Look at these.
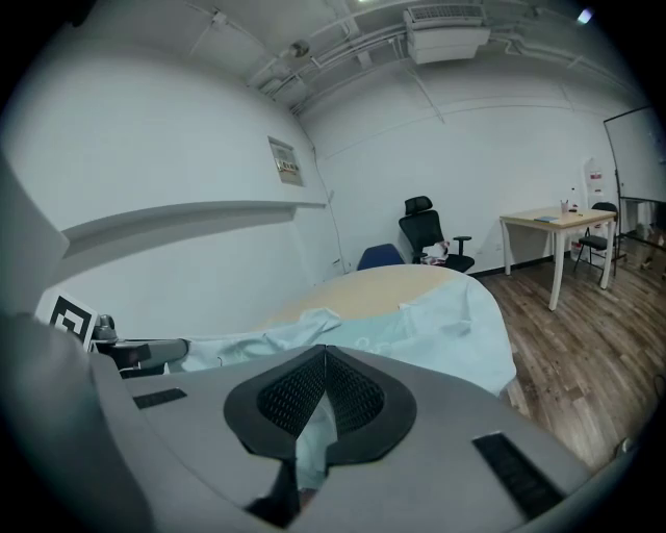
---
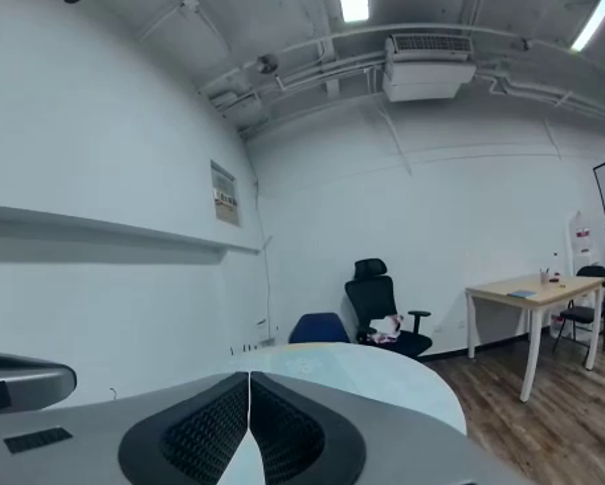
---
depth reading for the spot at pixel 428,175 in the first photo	151 cm
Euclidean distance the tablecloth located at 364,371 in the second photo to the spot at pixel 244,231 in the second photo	153 cm
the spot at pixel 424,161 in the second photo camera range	204 cm
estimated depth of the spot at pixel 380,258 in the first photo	129 cm
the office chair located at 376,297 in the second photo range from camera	186 cm
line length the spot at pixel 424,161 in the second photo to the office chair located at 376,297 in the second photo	152 cm
